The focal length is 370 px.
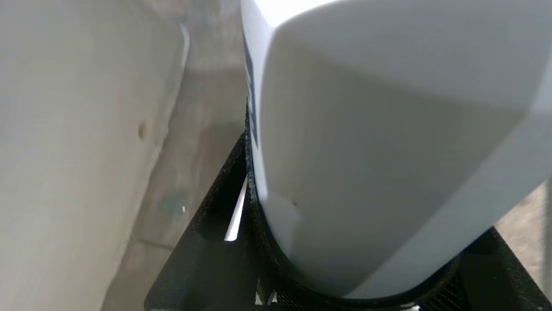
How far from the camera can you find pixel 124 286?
1.078 ft

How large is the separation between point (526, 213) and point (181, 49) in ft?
1.20

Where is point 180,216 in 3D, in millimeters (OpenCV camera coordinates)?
(-88, 57, 348)

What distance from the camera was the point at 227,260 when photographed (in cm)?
7.3

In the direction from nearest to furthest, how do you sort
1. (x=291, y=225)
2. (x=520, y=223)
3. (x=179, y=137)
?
(x=291, y=225), (x=520, y=223), (x=179, y=137)

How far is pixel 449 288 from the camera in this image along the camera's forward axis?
0.07 metres

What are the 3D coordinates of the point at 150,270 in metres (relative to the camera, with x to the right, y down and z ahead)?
(-0.112, 0.103, 0.335)

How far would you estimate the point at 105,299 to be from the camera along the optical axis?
32.3 cm

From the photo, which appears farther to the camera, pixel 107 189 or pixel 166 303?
pixel 107 189

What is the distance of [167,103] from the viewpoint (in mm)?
367

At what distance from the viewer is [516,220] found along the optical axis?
0.964 feet

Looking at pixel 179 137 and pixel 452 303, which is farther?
pixel 179 137

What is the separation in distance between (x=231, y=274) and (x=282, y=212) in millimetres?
18

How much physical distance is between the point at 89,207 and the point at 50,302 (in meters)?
0.07

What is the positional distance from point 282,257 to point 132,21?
0.29m

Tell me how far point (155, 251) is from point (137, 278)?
0.091 feet

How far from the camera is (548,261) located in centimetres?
27.6

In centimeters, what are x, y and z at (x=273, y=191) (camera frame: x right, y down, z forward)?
(0.0, 0.6, 6.2)

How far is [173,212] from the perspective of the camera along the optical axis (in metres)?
0.35

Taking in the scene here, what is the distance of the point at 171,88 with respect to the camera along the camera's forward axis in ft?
1.24

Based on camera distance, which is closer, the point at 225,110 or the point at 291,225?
the point at 291,225

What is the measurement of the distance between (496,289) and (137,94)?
30.7cm

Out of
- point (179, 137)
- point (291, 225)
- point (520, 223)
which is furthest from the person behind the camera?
point (179, 137)
